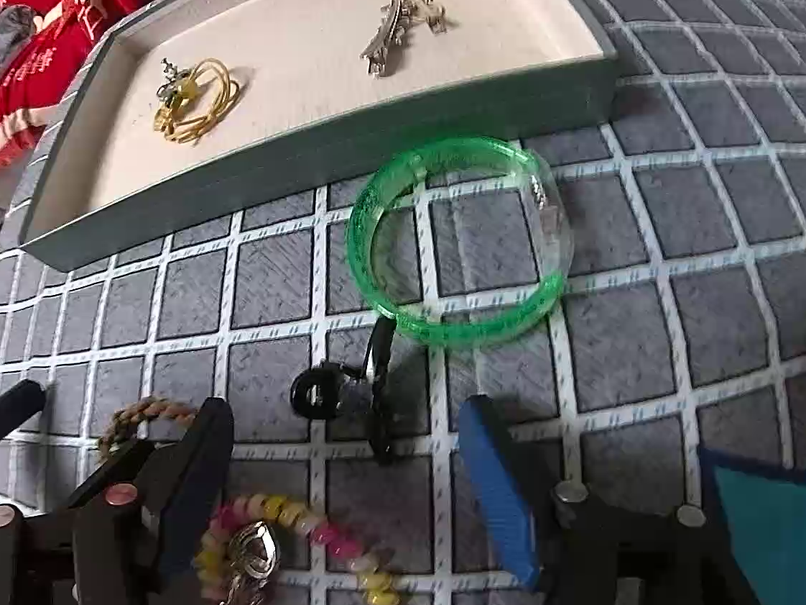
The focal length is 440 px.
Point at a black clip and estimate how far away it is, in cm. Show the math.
Pixel: (333, 389)
Edges: (291, 389), (385, 390)
Apparent size = sqrt((385 - 291)**2 + (390 - 389)**2) = 94 px
Real size ~ 2.6 cm
Depth = focal length * real size / apparent size = 440 * 2.6 / 94 = 12.2 cm
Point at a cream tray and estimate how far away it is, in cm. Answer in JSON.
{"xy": [94, 194], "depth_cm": 23.5}
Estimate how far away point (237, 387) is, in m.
0.15
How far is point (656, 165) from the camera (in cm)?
12.8
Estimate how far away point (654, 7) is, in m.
0.15
